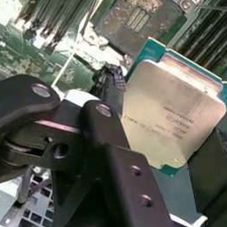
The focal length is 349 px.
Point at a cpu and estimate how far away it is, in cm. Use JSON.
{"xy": [181, 110], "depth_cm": 14.8}
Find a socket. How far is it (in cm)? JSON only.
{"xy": [130, 12], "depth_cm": 29.0}
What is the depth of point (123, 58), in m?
0.308
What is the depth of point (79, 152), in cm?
10.9
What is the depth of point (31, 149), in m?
0.105
